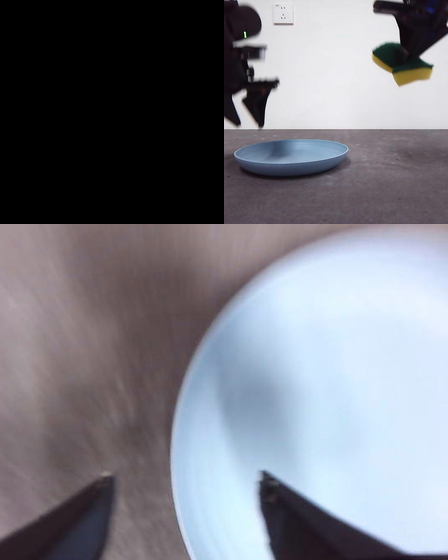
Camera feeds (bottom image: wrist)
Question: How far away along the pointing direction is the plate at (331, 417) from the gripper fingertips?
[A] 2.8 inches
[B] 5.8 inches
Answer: A

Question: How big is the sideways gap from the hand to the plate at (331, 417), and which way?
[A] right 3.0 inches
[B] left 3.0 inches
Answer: A

